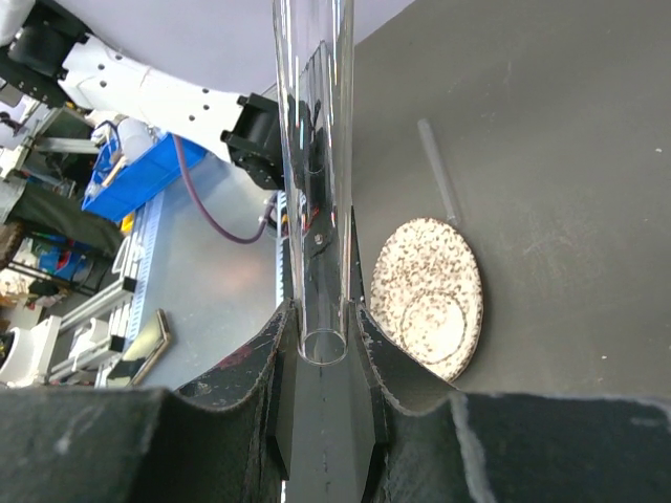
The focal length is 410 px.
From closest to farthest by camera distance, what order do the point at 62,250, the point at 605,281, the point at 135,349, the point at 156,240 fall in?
the point at 605,281 < the point at 135,349 < the point at 156,240 < the point at 62,250

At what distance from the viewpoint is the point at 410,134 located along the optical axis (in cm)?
49.4

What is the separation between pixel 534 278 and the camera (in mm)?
339

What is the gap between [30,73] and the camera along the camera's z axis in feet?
1.382

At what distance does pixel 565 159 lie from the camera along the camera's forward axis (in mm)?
361

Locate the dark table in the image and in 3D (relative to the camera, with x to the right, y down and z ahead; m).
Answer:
[566,157], at (0.205, -0.086, 0.362)

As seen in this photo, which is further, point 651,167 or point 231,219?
point 231,219

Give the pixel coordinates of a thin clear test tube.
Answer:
(312, 157)

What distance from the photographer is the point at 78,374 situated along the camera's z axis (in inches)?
30.67

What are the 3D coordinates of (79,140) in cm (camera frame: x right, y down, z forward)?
(-173.4, -77.2, 275.1)

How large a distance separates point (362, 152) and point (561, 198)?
10.25 inches

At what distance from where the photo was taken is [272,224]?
597mm

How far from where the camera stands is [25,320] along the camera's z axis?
3.379 meters

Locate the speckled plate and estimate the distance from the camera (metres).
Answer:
(430,299), 0.387 metres

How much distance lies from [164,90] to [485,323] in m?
0.399

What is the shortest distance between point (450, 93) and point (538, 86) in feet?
0.332

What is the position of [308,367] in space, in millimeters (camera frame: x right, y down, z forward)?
(-29, 123, 449)

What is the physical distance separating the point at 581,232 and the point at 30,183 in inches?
127.73

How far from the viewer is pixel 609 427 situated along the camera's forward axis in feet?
0.106

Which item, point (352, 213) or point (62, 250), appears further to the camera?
point (62, 250)
